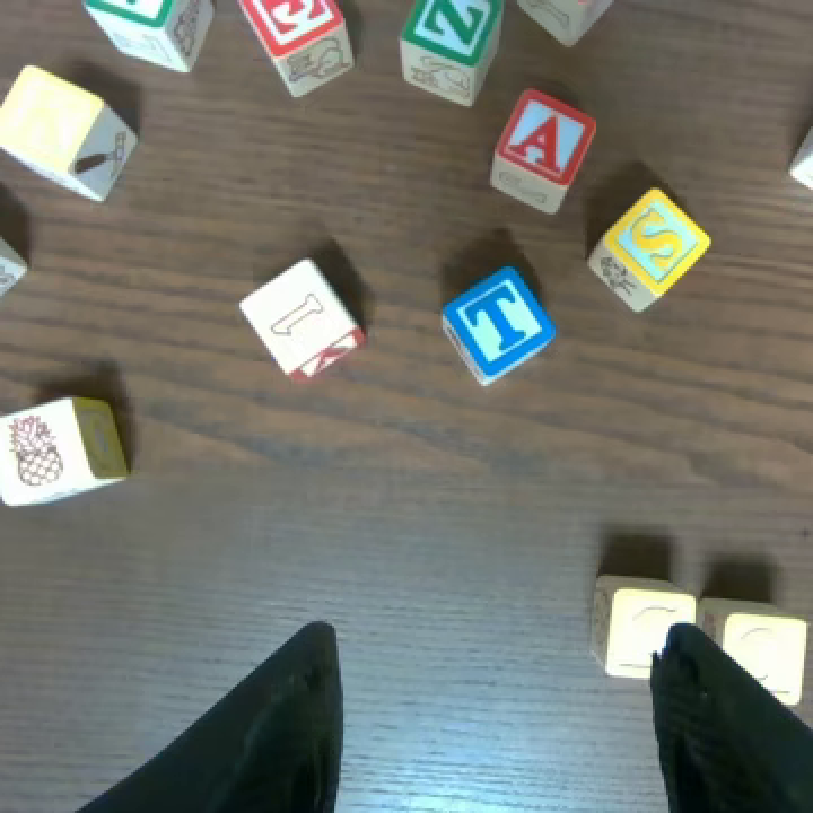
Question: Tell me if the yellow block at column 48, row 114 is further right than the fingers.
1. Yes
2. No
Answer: 2. No

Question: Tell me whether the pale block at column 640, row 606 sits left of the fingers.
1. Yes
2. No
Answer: 2. No

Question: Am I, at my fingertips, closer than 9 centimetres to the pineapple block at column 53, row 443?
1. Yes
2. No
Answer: 2. No

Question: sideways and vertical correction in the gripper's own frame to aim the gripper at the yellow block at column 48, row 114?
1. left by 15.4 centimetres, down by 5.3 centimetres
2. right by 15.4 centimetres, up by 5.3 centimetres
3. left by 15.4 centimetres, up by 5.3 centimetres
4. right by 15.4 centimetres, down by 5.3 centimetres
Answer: 3. left by 15.4 centimetres, up by 5.3 centimetres

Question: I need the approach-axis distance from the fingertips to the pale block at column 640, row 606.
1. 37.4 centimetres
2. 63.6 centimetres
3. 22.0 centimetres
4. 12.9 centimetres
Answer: 4. 12.9 centimetres

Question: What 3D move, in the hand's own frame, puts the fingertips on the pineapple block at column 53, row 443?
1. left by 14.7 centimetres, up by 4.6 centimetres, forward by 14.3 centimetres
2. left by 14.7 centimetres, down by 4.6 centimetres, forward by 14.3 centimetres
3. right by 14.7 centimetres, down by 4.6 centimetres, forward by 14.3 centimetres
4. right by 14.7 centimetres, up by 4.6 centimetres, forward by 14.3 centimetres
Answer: 2. left by 14.7 centimetres, down by 4.6 centimetres, forward by 14.3 centimetres

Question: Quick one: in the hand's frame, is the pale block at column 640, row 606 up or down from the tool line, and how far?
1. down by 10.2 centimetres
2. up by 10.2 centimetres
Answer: 1. down by 10.2 centimetres

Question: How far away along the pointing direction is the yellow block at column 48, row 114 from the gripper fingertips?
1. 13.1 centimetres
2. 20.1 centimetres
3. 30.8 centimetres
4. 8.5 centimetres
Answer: 2. 20.1 centimetres

